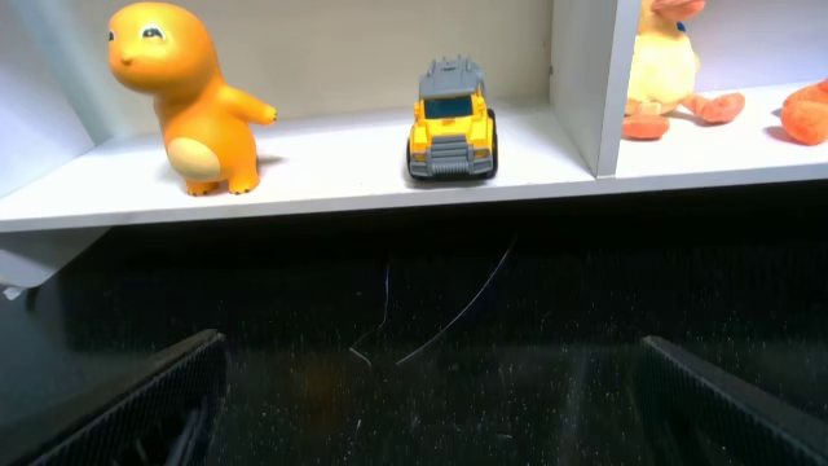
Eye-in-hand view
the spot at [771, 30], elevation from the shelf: 42 mm
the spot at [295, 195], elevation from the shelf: 0 mm
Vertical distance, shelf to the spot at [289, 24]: 95 mm
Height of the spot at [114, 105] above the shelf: 36 mm
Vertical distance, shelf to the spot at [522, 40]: 54 mm
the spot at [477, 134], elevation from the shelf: 38 mm
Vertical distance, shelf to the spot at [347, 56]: 58 mm
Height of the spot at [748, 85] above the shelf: 0 mm
